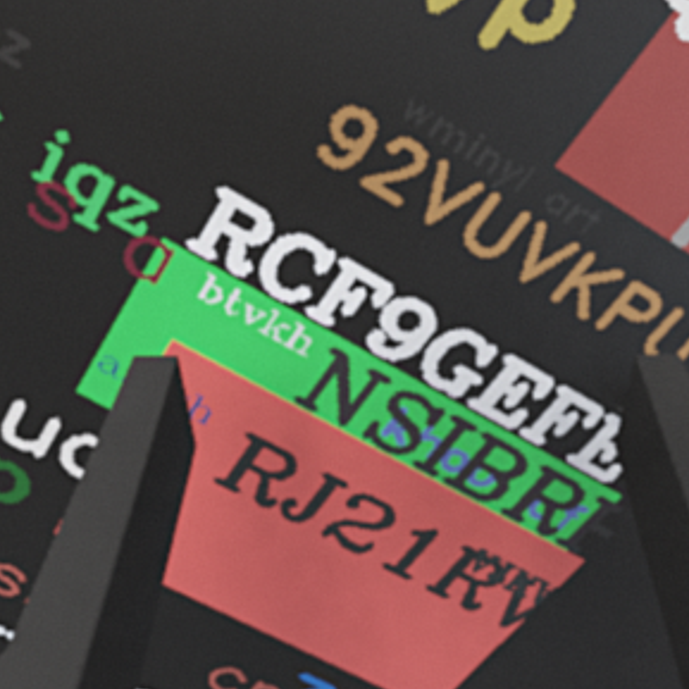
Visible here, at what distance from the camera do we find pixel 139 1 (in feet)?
0.500

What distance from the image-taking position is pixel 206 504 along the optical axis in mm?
219

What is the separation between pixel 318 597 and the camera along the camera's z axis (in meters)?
0.233

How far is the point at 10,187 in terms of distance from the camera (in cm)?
17.7

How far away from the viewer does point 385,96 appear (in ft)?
0.515

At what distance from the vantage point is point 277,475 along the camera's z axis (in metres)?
0.211

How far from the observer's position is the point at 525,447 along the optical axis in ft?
0.652
